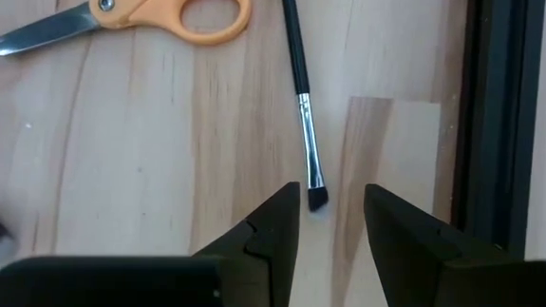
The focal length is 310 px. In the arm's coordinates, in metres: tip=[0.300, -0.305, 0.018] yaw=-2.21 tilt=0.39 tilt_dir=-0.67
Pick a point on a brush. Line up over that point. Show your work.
Brush: pixel (317, 189)
Going straight down, the gripper lands at: (328, 187)
Error right in the image ≈ -0.004 m
Error up in the image ≈ -0.001 m
Image right, in the arm's axes = (cos(yaw), sin(yaw)) = (cos(-2.21), sin(-2.21)) = (-0.597, -0.803)
Image up, in the arm's axes = (-sin(yaw), cos(yaw)) = (0.803, -0.597)
Move = error right × image right + error up × image up = -0.004 × (-0.597, -0.803) + (-0.001) × (0.803, -0.597) = (0.002, 0.004) m
Goal = tip + move = (0.300, -0.305) + (0.002, 0.004) = (0.302, -0.301) m
Distance to move = √(0.002² + 0.004²) = 0.004 m
Lined up already (within 0.02 m)? 0.004 < 0.02, so yes
